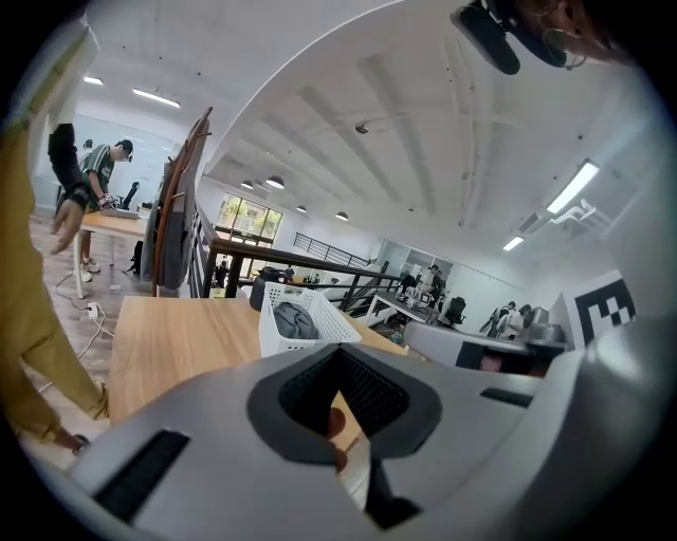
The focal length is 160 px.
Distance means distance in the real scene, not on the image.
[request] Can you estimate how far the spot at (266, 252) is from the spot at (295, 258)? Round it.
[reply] 0.24 m.
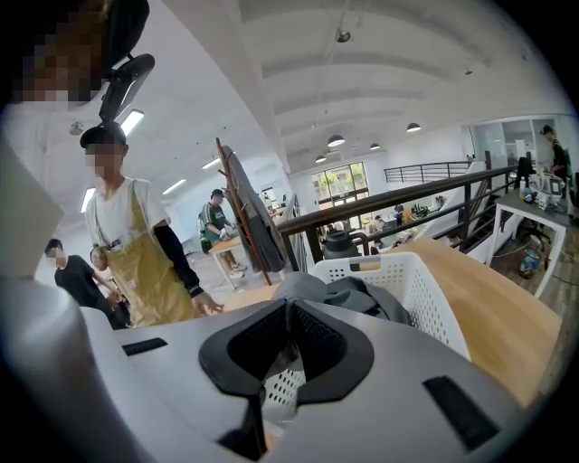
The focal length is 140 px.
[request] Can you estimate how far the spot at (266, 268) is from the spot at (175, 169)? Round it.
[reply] 5.53 m.
